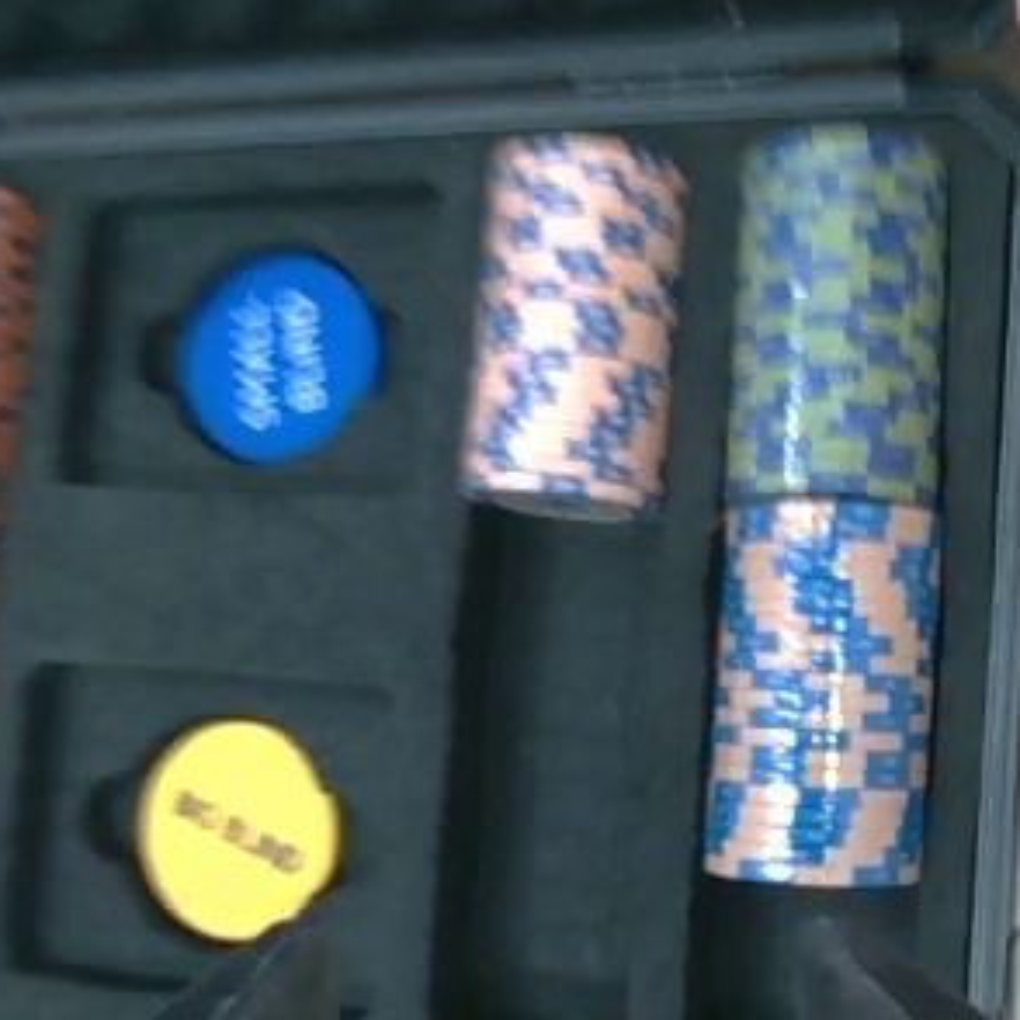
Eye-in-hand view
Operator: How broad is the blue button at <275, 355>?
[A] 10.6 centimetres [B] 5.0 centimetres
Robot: B
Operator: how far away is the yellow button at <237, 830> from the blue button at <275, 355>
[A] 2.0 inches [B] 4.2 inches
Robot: B
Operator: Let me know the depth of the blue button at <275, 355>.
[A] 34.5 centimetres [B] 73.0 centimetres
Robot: A
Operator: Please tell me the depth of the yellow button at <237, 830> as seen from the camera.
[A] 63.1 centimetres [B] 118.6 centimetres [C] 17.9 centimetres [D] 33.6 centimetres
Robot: D
